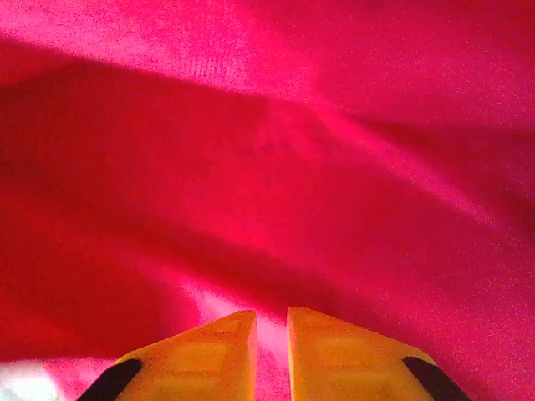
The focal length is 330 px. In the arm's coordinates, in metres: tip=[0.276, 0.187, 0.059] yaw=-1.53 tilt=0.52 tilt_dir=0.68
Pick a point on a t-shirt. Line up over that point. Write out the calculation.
T-shirt: pixel (277, 151)
Going straight down, the gripper lands at: (304, 284)
Gap right in the picture ≈ -0.010 m
Gap up in the picture ≈ 0.054 m
Picture right, in the arm's axes = (cos(yaw), sin(yaw)) = (cos(-1.53), sin(-1.53)) = (0.041, -0.999)
Picture up, in the arm's axes = (-sin(yaw), cos(yaw)) = (0.999, 0.041)
Move = gap right * picture right + gap up * picture up = -0.010 * (0.041, -0.999) + 0.054 * (0.999, 0.041) = (0.054, 0.012) m
Goal = tip + move = (0.276, 0.187) + (0.054, 0.012) = (0.330, 0.199) m
Distance to move = sqrt(0.054^2 + 0.012^2) = 0.055 m
Lined up to begin with (within 0.02 m)? 0.055 >= 0.02, so no
